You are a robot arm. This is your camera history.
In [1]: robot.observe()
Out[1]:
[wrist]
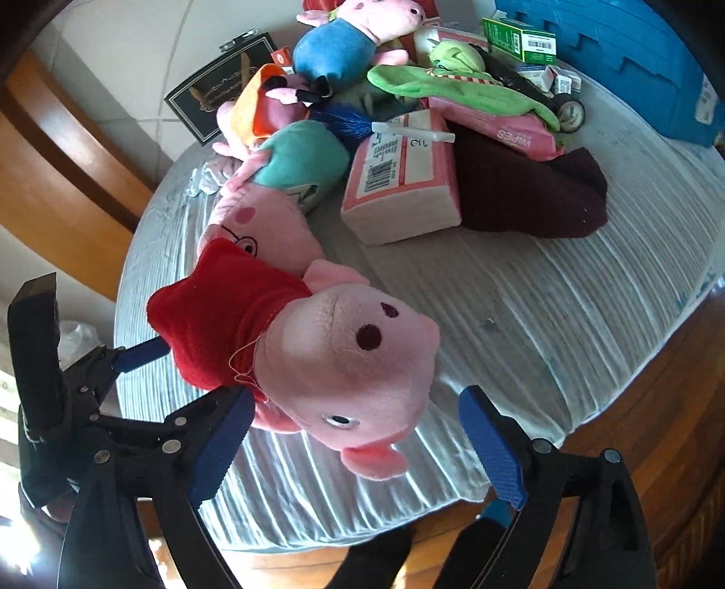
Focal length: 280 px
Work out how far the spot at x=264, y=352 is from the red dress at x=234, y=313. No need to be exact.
roughly 3 centimeters
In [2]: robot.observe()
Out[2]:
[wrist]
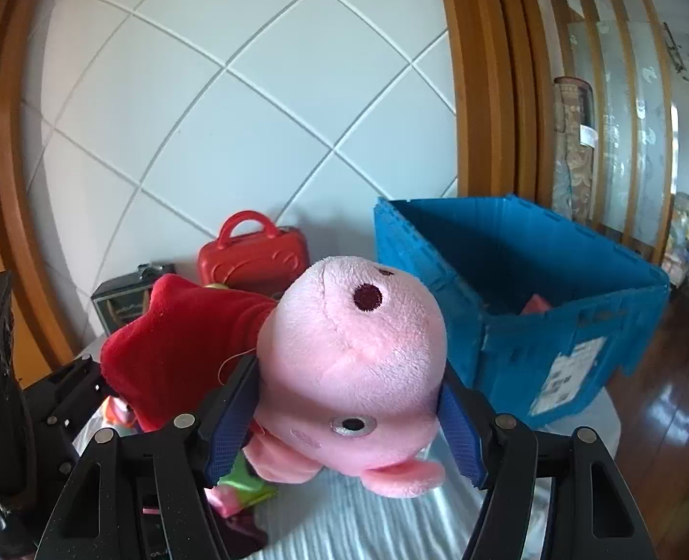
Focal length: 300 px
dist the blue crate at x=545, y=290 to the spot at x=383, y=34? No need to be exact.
~89 centimeters
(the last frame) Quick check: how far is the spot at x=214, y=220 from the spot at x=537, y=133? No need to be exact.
approx 120 centimeters
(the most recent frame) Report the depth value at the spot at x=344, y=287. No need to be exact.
Approximately 10 centimeters.
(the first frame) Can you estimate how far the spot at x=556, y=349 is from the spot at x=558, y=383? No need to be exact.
Roughly 2 centimeters in a straight line.
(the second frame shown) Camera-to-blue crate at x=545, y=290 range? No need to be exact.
59 centimeters, roughly.
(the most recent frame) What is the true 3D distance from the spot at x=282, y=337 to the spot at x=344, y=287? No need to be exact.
3 centimeters or so.
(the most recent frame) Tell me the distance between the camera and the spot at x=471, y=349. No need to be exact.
The spot at x=471, y=349 sits about 28 centimeters away.
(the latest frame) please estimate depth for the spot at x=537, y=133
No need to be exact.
Looks like 89 centimeters.
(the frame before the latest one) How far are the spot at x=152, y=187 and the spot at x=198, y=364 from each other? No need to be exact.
They're about 71 centimeters apart.
